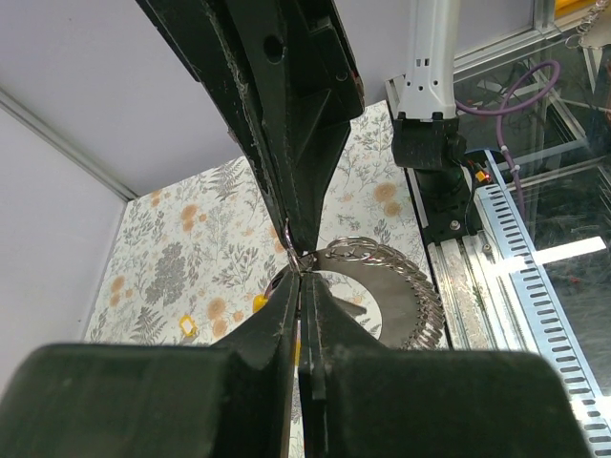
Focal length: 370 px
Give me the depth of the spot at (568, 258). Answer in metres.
0.453
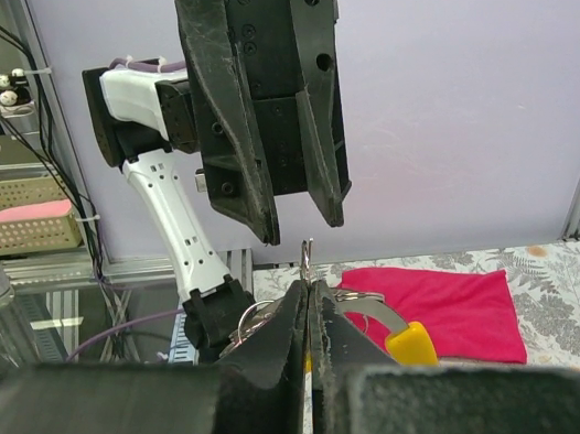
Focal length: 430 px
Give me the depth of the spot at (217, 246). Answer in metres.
0.897
